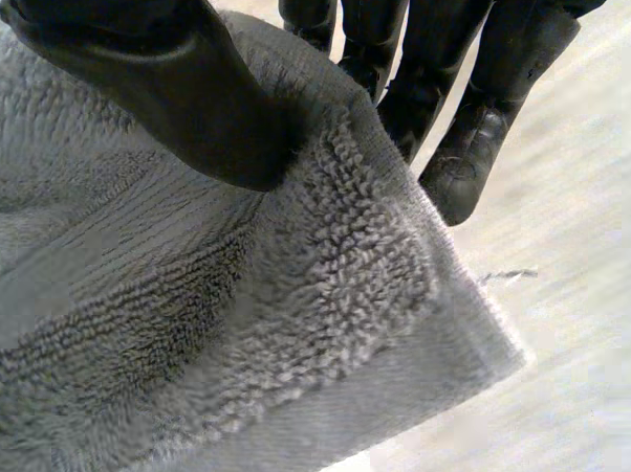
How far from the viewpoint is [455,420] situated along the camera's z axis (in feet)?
1.868

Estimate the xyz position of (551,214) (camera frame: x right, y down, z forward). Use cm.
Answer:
(29.2, -2.7, 50.6)

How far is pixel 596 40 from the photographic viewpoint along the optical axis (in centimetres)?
47.8

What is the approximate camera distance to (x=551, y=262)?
50.8cm

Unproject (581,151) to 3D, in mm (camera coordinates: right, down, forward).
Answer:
(319, -102, 489)

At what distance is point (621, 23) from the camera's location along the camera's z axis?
467mm

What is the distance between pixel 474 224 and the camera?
549 millimetres

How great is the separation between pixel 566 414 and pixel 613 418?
48 millimetres

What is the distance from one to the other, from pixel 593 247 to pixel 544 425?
0.231m

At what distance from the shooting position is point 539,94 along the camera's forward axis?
0.507 metres

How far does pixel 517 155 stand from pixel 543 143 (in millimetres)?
32

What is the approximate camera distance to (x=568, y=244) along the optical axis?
0.499 m

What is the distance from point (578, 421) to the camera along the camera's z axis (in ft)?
1.646

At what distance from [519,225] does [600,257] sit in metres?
0.095

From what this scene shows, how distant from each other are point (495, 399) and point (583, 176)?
30.5 cm

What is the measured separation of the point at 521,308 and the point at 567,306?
0.052m

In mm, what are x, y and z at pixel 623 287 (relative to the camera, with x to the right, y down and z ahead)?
(358, 60, 476)

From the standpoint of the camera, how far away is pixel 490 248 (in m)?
0.541
